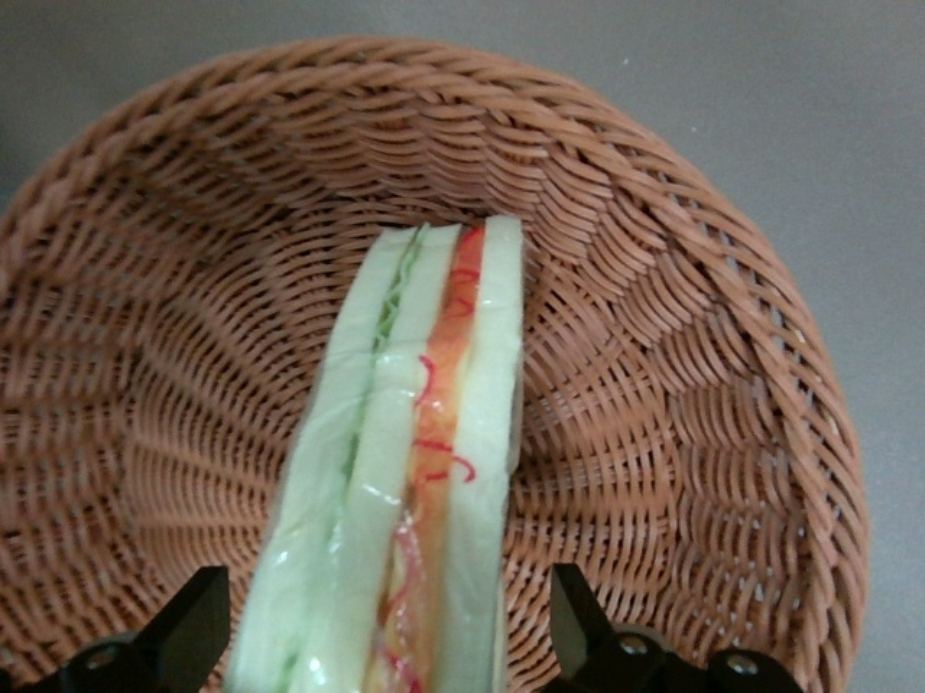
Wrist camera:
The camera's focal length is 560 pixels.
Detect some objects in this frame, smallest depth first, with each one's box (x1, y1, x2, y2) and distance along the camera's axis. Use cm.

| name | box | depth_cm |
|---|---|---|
| wrapped sandwich | [225, 217, 523, 693] | 10.4 |
| brown wicker basket | [0, 38, 869, 693] | 20.7 |

